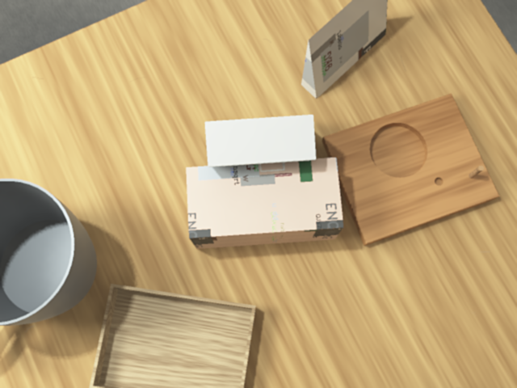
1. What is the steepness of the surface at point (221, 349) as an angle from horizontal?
0°.
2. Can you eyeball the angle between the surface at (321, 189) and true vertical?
90°.
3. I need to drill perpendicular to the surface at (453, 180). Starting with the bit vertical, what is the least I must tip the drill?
0°.
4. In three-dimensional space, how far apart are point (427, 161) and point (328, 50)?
12.2cm.
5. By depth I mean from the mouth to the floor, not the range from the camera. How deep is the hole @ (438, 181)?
0.4cm.
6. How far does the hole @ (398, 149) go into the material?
0.8cm.
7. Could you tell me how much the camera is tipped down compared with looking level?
76°.
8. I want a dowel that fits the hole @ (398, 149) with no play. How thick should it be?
4.8cm.
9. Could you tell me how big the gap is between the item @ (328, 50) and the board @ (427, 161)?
3.7cm.
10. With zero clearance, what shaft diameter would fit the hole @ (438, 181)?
0.7cm.
